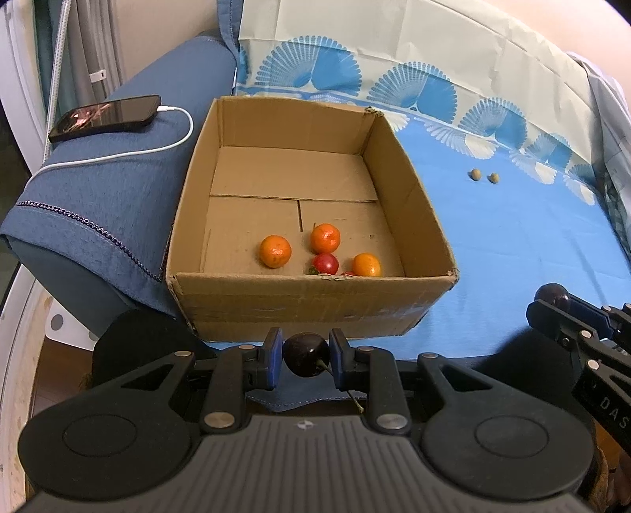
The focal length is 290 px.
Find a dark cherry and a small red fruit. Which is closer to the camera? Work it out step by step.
Dark cherry: at (303, 349), depth ~ 12.8 cm
Small red fruit: at (325, 262), depth ~ 35.4 cm
Comparison: 12.8 < 35.4
Closer: dark cherry
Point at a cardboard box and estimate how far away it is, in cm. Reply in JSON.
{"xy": [275, 166], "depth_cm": 47.7}
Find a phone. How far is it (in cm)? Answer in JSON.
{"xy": [128, 115], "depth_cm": 28.7}
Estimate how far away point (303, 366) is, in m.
0.127
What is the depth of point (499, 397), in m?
0.060
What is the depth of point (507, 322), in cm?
39.5
